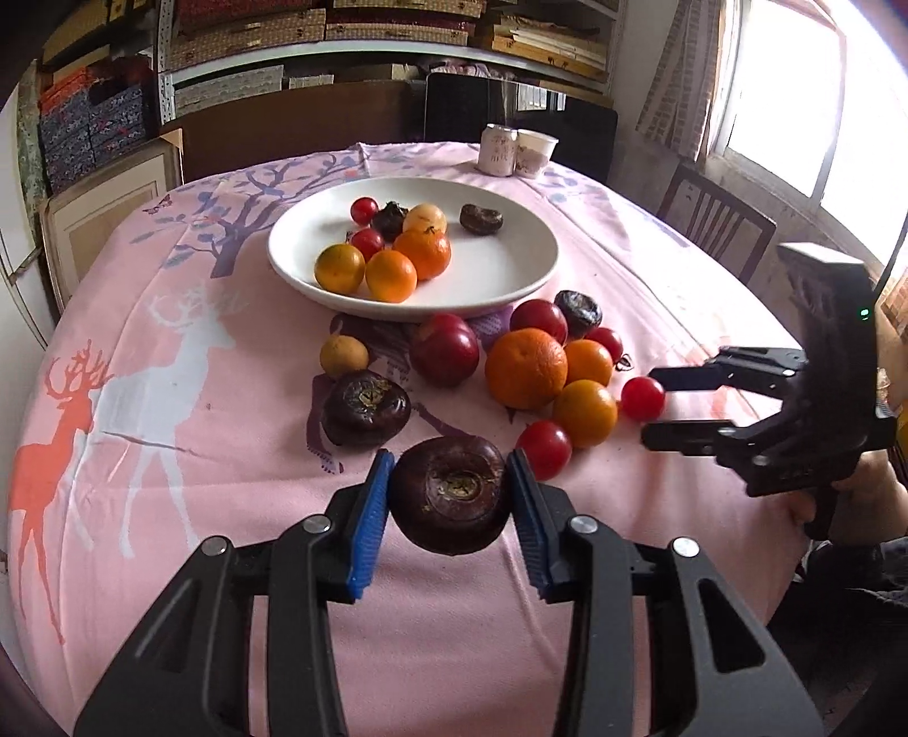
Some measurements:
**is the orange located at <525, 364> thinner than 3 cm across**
nope

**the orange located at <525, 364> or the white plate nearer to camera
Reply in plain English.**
Of the two, the orange located at <525, 364> and the white plate, the one nearest the camera is the orange.

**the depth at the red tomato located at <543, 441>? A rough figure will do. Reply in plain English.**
The depth of the red tomato located at <543, 441> is 16 cm.

